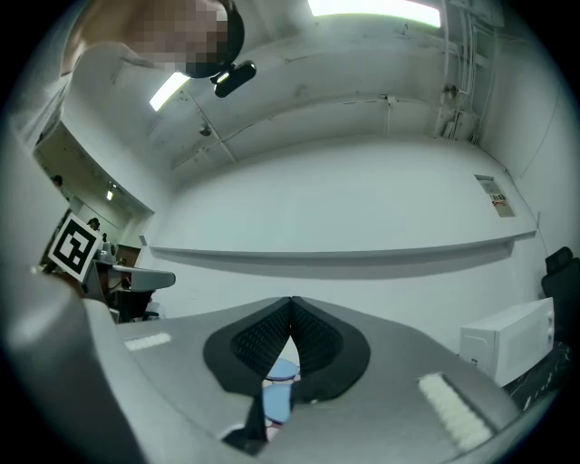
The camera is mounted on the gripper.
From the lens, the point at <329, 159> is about 1.36 m away.
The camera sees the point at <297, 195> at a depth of 1.21 m.
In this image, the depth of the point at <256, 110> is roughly 1.49 m.
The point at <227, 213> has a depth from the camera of 1.41 m.
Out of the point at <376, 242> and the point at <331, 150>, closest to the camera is the point at <376, 242>.
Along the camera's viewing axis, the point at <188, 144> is 1.95 m out.
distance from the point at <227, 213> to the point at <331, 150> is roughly 1.39 m
